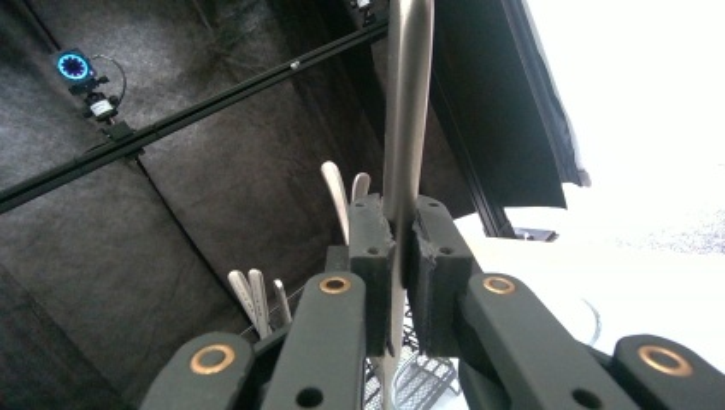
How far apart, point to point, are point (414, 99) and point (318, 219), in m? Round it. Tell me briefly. roughly 1.21 metres
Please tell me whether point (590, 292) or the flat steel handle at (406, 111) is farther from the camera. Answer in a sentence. Point (590, 292), it's more distant.
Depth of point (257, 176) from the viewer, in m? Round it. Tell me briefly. Estimated at 1.17 metres.
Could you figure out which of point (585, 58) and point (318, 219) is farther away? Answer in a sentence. It's point (585, 58).
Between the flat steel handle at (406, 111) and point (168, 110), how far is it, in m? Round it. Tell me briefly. About 1.14 metres.
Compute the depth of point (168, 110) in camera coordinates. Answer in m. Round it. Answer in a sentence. Its depth is about 1.05 metres.
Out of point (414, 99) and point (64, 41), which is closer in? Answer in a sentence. Point (414, 99) sits closer.
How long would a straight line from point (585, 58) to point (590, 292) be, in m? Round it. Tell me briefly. 1.51 metres
